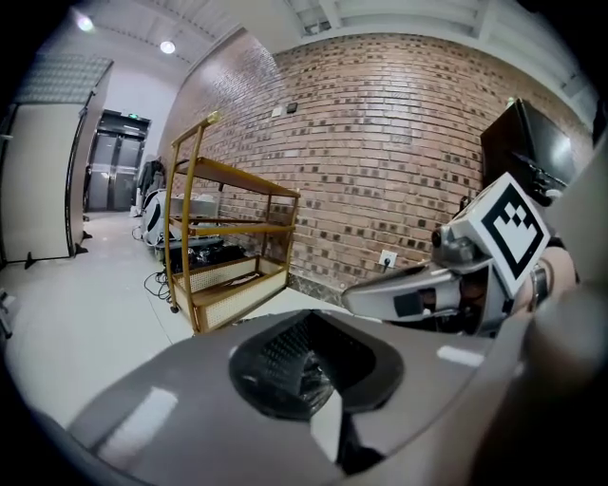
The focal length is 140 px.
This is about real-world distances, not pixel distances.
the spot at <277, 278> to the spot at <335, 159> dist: 83.8 cm.
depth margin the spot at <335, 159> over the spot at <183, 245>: 47.4 cm.
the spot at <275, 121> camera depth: 99.3 cm.
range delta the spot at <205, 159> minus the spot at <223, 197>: -97.7 cm.
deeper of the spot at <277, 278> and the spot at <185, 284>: The spot at <277, 278>.
